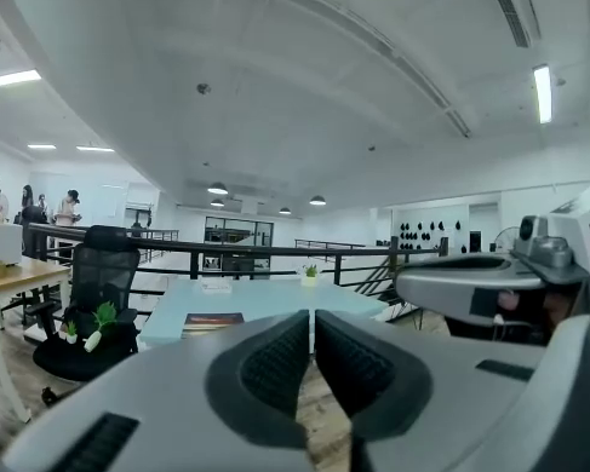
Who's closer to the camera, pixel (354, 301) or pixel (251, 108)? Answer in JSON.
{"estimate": "pixel (354, 301)"}
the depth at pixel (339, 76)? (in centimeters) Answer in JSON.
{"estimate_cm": 207}
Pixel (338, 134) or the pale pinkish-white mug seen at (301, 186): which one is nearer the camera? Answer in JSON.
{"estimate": null}
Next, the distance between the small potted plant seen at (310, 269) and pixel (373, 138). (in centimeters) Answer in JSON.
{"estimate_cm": 357}
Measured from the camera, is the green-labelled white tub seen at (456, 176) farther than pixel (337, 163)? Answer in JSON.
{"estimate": null}
